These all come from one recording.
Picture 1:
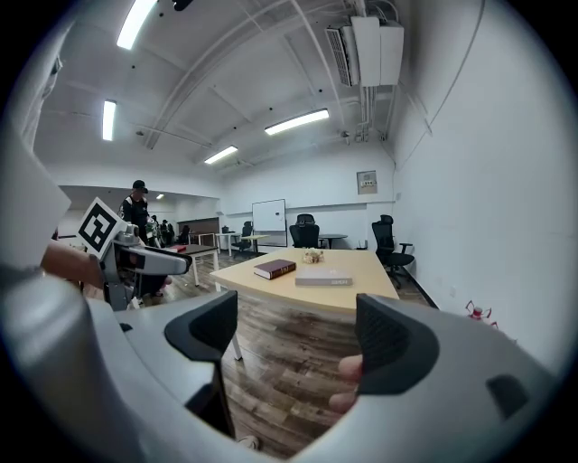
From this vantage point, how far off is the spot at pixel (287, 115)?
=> About 2.42 m.
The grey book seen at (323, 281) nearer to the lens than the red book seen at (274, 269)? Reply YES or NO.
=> YES.
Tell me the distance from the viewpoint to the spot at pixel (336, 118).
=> About 2.36 m.
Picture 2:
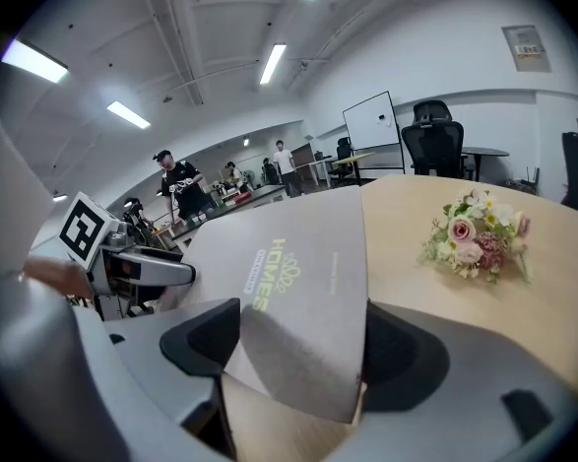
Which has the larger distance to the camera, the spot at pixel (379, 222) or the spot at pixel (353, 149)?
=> The spot at pixel (353, 149).
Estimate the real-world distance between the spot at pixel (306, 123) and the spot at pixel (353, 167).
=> About 2.17 m.
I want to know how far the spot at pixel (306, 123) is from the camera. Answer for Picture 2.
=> About 3.96 m.
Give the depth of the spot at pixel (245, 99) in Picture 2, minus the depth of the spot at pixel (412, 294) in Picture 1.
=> 1.79 m.
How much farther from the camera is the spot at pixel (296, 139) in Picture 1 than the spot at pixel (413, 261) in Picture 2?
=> 2.96 m.
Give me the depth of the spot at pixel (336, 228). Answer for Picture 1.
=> About 3.36 m.
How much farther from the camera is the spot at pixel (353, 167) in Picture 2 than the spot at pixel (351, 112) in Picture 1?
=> 1.10 m.
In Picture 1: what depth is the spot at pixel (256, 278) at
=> About 0.72 m.
